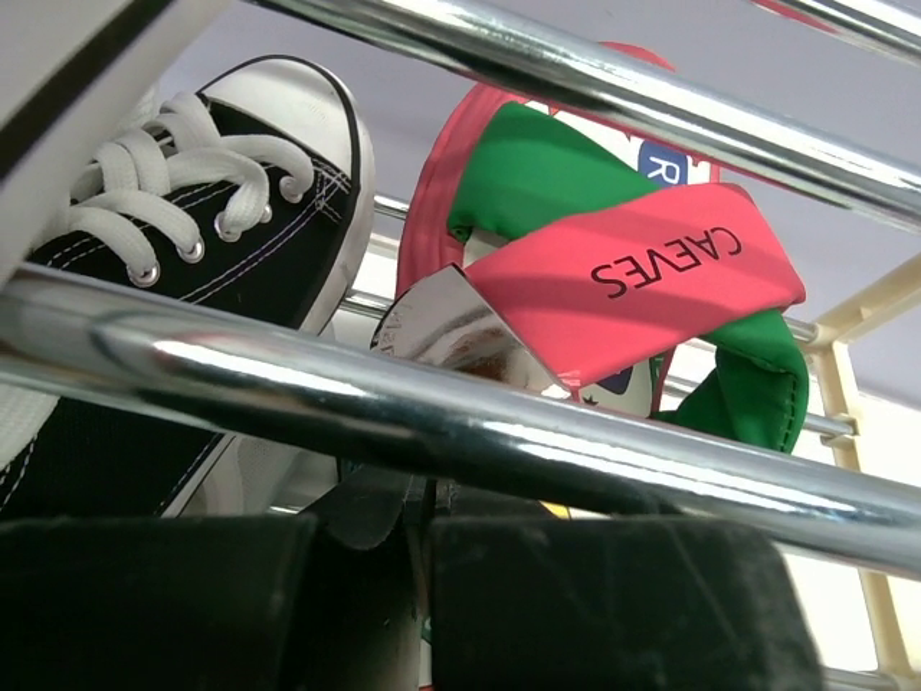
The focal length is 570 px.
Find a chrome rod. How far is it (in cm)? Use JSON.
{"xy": [84, 339], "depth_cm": 6.4}
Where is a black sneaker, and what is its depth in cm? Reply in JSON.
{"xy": [232, 205], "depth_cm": 17.2}
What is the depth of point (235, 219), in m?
0.174
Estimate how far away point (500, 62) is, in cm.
9.4
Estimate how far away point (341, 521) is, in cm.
7.4
